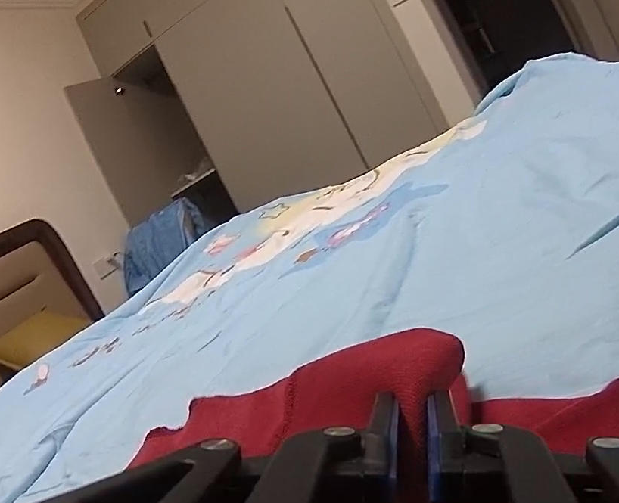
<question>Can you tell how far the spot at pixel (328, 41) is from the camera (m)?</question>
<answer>2.79 meters</answer>
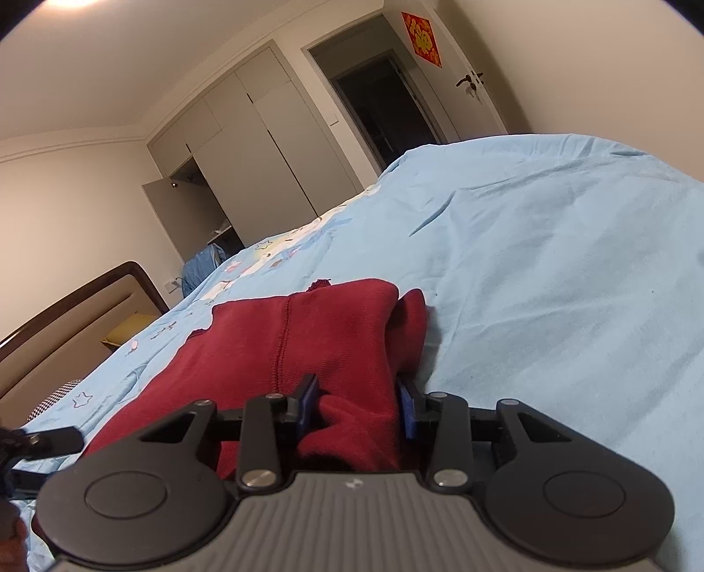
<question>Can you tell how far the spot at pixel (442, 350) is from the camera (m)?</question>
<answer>0.15 meters</answer>
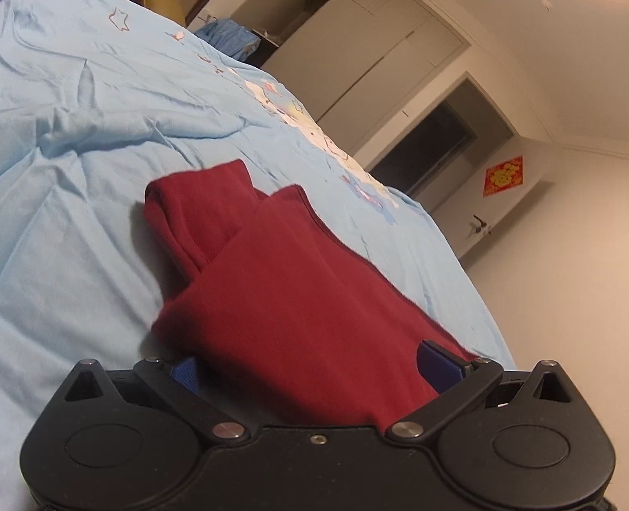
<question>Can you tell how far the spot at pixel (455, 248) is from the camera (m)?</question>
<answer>2.30 meters</answer>
